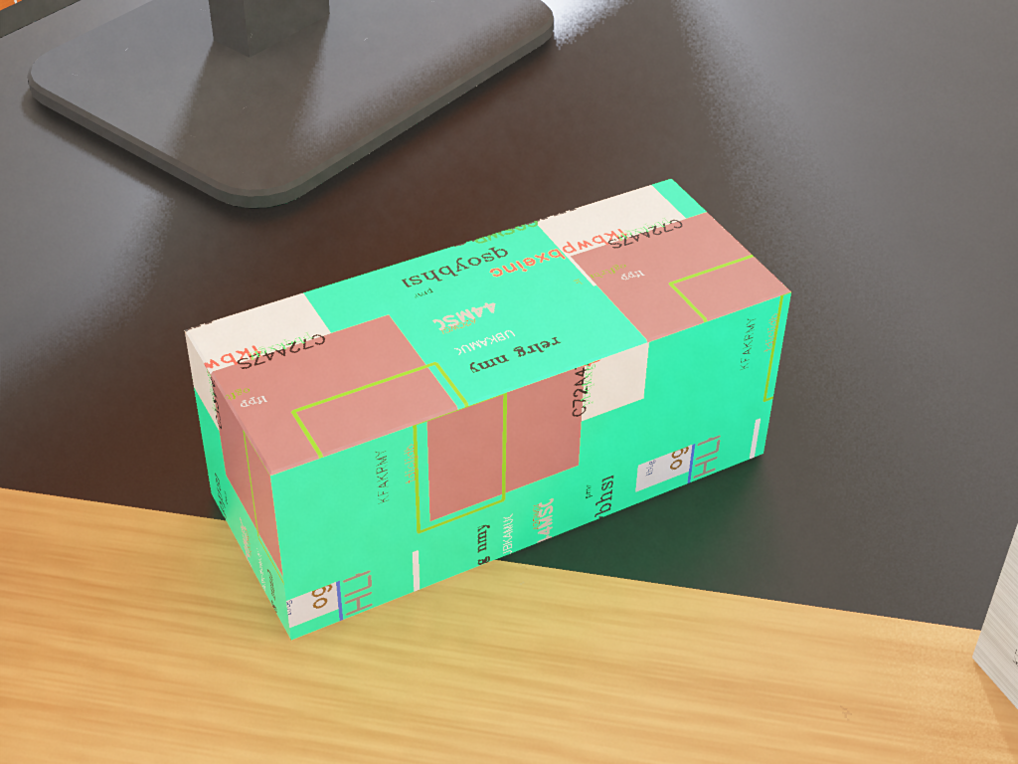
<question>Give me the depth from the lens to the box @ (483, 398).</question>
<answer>470 mm from the camera.</answer>
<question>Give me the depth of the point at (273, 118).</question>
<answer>704 mm from the camera.</answer>
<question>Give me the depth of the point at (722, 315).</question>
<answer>501 mm from the camera.</answer>
